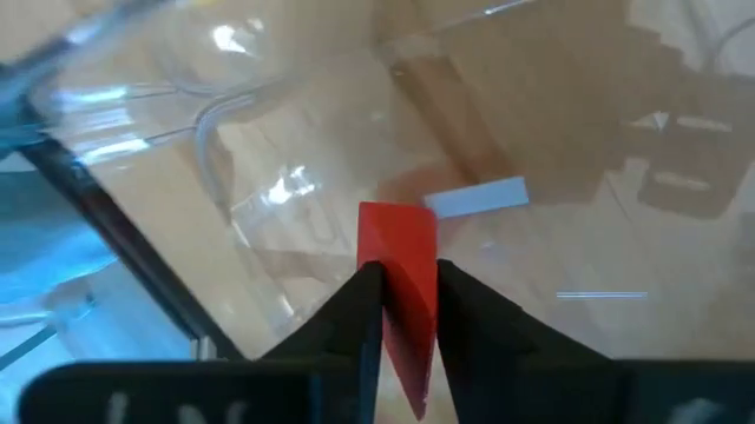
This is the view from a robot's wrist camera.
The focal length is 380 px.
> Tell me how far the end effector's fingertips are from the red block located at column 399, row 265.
1.9 cm
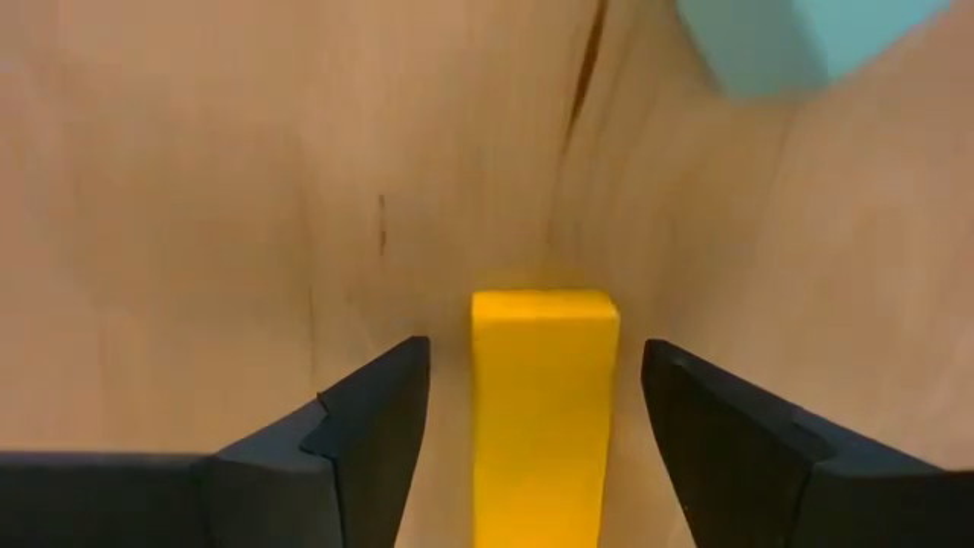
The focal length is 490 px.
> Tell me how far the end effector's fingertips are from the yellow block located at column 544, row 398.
1.1 cm
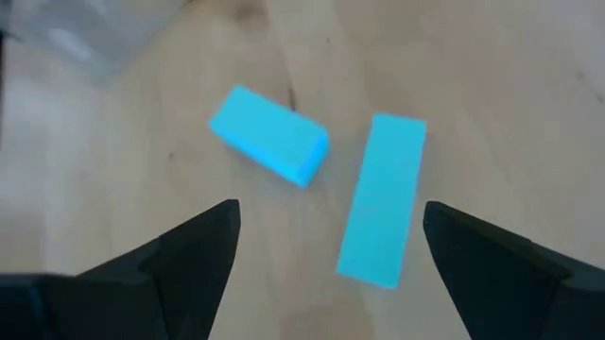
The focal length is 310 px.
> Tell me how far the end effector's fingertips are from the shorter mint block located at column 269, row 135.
8.2 cm
